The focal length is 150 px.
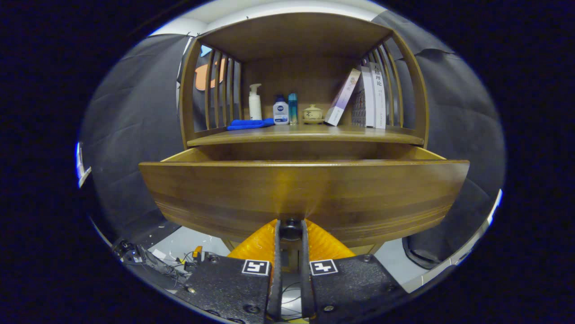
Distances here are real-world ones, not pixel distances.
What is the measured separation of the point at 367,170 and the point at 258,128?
36.4 centimetres

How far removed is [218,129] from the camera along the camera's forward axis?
0.408 m

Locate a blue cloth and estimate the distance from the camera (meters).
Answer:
(249, 123), 0.451 meters

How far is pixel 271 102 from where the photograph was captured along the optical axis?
1.789 feet

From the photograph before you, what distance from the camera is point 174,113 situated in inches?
30.97

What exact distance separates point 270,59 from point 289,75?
13.3 cm

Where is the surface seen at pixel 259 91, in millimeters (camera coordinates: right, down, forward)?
(-131, -366, 529)

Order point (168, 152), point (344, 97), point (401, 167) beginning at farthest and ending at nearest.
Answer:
1. point (168, 152)
2. point (344, 97)
3. point (401, 167)

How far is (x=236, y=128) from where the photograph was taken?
449 millimetres

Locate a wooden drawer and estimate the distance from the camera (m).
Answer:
(305, 191), 0.133 m

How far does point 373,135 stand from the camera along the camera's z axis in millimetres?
244

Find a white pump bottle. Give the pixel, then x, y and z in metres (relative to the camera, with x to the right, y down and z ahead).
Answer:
(255, 102), at (-0.131, -0.273, 0.480)

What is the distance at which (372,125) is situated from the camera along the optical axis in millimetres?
387

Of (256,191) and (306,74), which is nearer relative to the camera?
(256,191)

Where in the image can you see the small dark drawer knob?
(291,229)

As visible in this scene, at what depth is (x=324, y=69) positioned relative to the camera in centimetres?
46.0

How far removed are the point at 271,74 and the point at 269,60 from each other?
0.297ft

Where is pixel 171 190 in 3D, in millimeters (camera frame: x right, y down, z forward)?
(-172, 37, 158)

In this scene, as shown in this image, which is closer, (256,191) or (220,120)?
(256,191)

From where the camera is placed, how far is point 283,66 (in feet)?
1.545

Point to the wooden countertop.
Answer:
(310, 134)

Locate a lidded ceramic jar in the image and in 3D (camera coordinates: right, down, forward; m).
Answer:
(313,112), at (0.076, -0.219, 0.473)

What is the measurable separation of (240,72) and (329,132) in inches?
20.82
